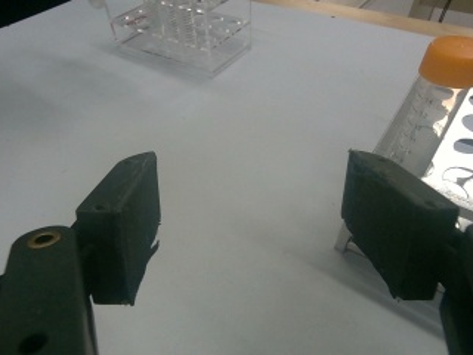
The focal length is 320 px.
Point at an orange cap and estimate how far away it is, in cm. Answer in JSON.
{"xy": [458, 58], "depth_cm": 10.9}
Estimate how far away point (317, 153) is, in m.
0.263
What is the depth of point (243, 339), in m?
0.170
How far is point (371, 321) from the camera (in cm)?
17.3
